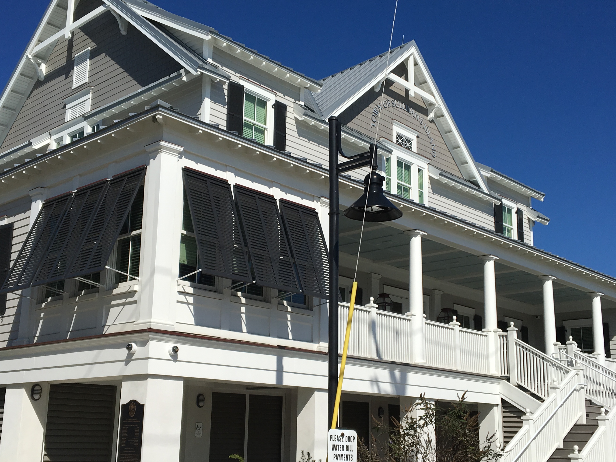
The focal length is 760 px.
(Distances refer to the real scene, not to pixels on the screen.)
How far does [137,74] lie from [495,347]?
11378 mm

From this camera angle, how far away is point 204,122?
13.9 meters

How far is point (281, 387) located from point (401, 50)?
11423 millimetres

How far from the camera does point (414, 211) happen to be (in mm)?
18121

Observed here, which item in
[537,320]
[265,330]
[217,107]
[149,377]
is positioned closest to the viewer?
[149,377]

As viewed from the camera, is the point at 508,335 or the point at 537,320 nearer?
the point at 508,335

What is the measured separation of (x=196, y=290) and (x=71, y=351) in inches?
104

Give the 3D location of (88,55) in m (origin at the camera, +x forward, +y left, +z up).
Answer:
(20.49, 5.88, 4.68)

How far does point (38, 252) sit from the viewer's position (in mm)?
14689

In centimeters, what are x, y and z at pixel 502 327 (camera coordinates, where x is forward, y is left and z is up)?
(2678, -692, -345)

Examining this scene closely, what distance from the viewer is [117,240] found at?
1395cm

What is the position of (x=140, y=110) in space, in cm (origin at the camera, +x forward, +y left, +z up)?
(1868, 410, 295)

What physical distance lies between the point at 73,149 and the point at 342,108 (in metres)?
8.03

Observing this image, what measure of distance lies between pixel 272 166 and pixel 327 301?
116 inches

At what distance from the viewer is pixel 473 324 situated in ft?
83.8

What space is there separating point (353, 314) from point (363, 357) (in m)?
0.98

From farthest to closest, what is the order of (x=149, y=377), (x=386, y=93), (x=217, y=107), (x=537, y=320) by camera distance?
(x=537, y=320), (x=386, y=93), (x=217, y=107), (x=149, y=377)

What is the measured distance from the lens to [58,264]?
13925 mm

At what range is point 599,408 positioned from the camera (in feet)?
58.1

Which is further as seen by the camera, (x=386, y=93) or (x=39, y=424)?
(x=386, y=93)

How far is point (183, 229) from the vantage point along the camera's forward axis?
44.8 ft

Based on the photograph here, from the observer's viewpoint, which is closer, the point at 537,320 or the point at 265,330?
the point at 265,330

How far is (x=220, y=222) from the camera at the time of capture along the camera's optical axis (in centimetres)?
1348
